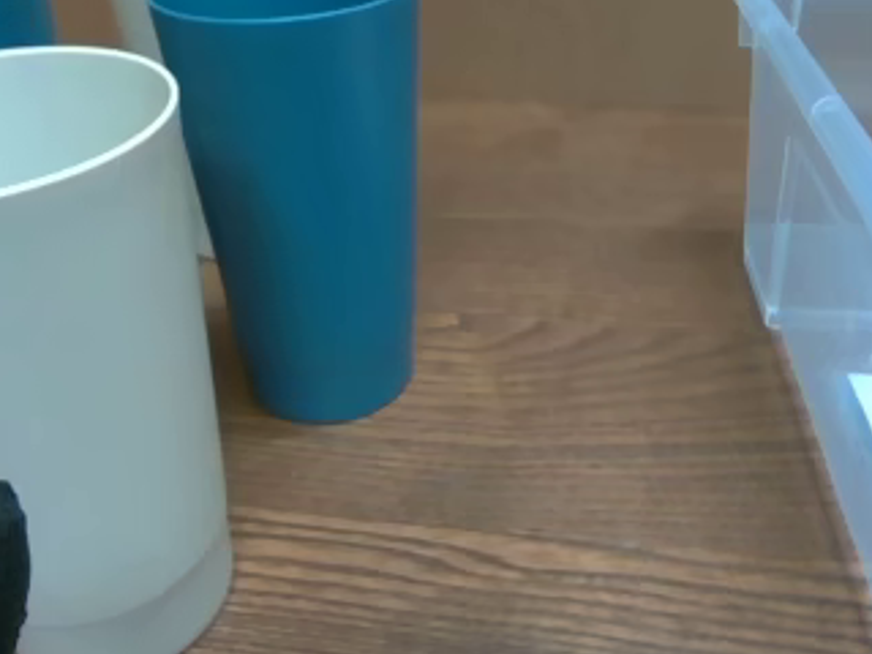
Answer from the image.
Query: Say the move that gets the fingers lined up with the blue cup seen at <287, 20>.
Result: Go 5.2 cm left and 1.1 cm up.
Query: Looking down the gripper's axis, how far ahead of the tips is the blue cup seen at <287, 20>?
Result: 18.3 cm more.
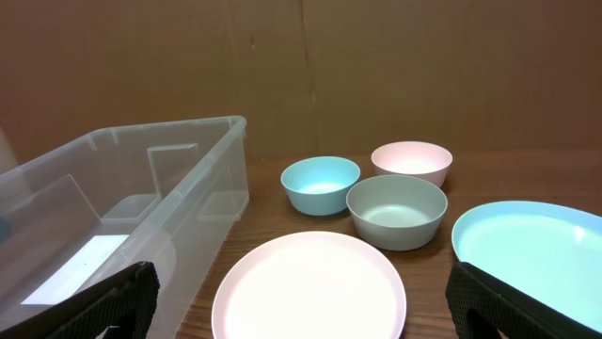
Query: Looking down the gripper's axis, how far ahead of the tips is the grey bowl seen at <396, 202>?
Result: 30.2 cm more.
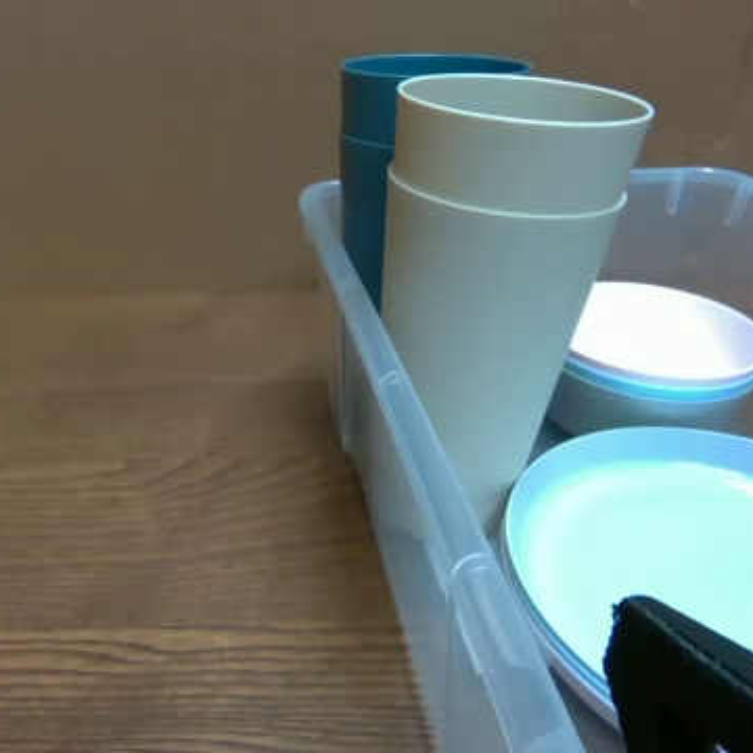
Query: Looking down the gripper's axis, how far ahead of the tips is the white cup seen at <517, 143>?
Result: 15.8 cm more.
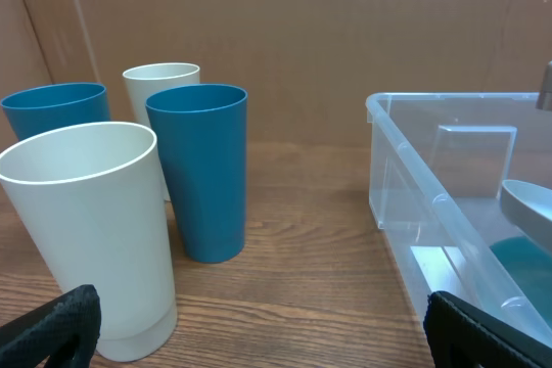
Query: Looking down the gripper's axis, how far ahead of the tips is the blue cup seen at <197, 111>?
Result: 18.3 cm more.
